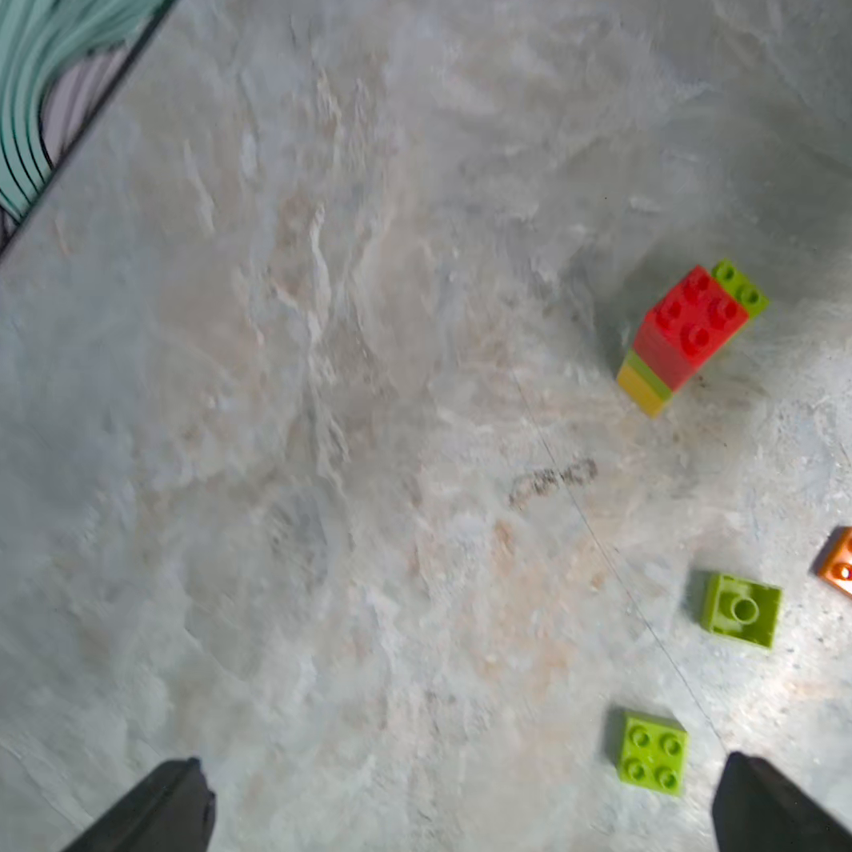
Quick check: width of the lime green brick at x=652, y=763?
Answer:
Width-wise, the lime green brick at x=652, y=763 comes in at 3.2 centimeters.
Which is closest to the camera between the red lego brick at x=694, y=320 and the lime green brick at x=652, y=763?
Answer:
Out of the red lego brick at x=694, y=320 and the lime green brick at x=652, y=763, closest to the camera is the red lego brick.
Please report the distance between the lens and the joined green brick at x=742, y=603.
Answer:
Along the camera's viewing axis, the joined green brick at x=742, y=603 is 29.9 centimeters out.
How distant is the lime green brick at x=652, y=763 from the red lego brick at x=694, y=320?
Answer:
The segment joining the red lego brick at x=694, y=320 and the lime green brick at x=652, y=763 has a length of 22.0 centimeters.
